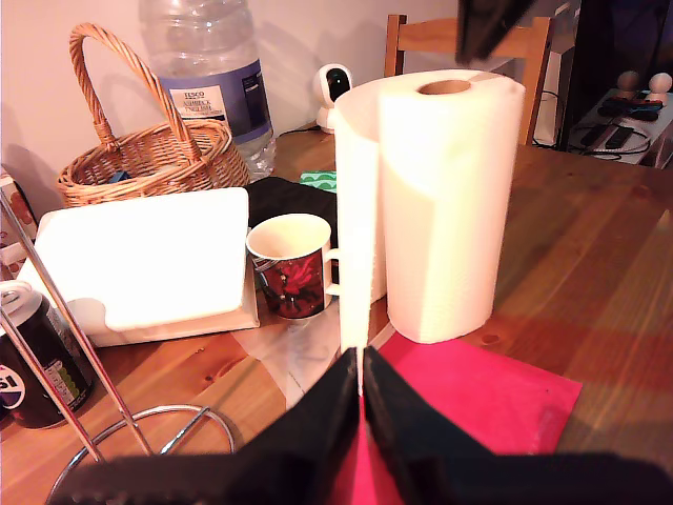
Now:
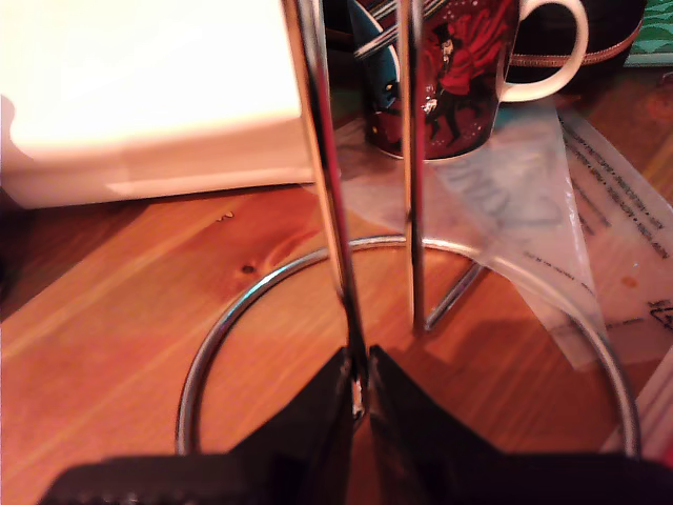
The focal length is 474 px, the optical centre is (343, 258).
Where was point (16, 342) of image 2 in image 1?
[101, 415]
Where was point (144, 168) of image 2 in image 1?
[162, 331]
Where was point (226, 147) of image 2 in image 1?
[200, 322]
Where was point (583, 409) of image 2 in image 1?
hidden
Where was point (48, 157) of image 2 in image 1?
[121, 330]
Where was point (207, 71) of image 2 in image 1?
[192, 291]
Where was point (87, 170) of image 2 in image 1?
[136, 333]
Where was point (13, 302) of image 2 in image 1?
[97, 396]
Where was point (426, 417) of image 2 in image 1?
on the gripper
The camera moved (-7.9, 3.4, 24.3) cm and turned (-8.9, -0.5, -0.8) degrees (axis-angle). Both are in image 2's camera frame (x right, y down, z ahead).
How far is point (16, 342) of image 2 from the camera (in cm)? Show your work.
Match in image 1: (101, 415)
Lens distortion: small
Corrected for the turn = (101, 415) rotated by (8.9, 0.5, 0.8) degrees = (113, 333)
Parallax in x = 113 − 16 = 97 px
Pixels from centre = 113 − 343 = -230 px
Depth = (focal length × move right − pixels from centre × move ahead) ÷ parallax = (474 × (-7.9) − (-230) × 24.3) ÷ 97 = (-3744.6 − (-5589)) ÷ 97 = 1844.4 ÷ 97 = 19.0 cm
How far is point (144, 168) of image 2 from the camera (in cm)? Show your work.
Match in image 1: (162, 331)
Lens distortion: small
Corrected for the turn = (162, 331) rotated by (8.9, 0.5, 0.8) degrees = (168, 254)
Parallax in y = 254 − 168 = 86 px
Pixels from centre = 254 − 258 = -4 px
Depth = (focal length × move down − pixels from centre × move ahead) ÷ parallax = (474 × 3.4 − (-4) × 24.3) ÷ 86 = (1611.6 − (-97.2)) ÷ 86 = 1708.8 ÷ 86 = 19.9 cm
